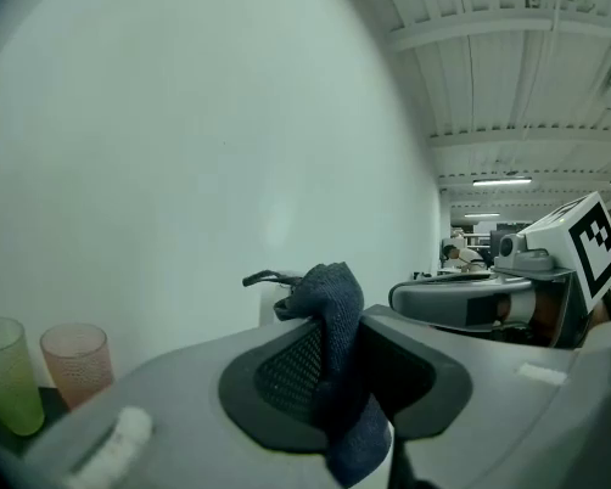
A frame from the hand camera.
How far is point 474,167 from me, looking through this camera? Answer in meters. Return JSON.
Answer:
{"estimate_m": 2.500}
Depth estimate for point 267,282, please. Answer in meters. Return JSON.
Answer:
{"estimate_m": 0.358}
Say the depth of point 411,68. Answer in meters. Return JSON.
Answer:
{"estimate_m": 1.153}
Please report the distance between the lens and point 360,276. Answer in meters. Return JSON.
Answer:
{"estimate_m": 0.654}
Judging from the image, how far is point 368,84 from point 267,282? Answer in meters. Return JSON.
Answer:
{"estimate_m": 0.962}
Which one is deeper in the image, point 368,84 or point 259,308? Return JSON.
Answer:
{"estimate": "point 368,84"}
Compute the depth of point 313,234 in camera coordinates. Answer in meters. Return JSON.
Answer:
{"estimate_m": 0.452}
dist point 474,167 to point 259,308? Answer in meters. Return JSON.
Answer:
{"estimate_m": 4.306}
